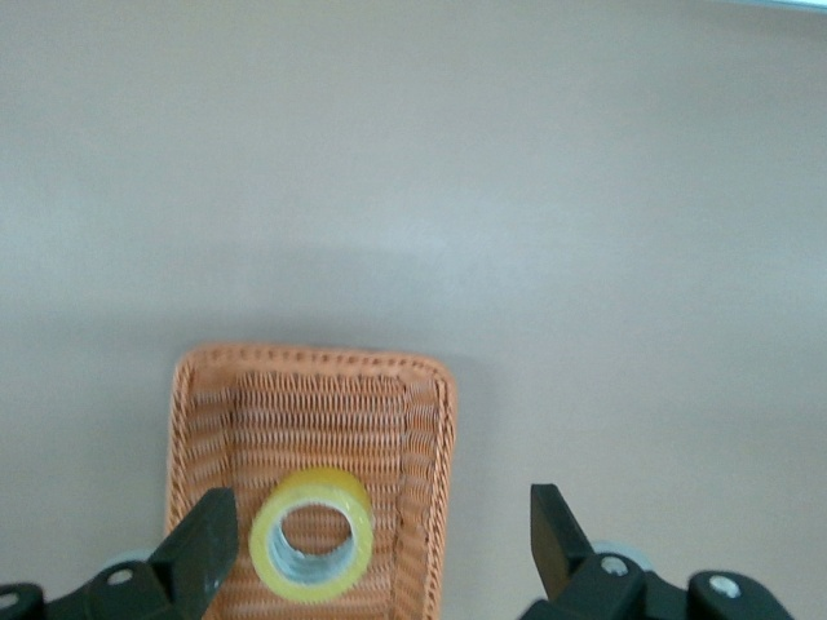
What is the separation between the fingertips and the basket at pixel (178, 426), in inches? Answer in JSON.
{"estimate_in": 13}
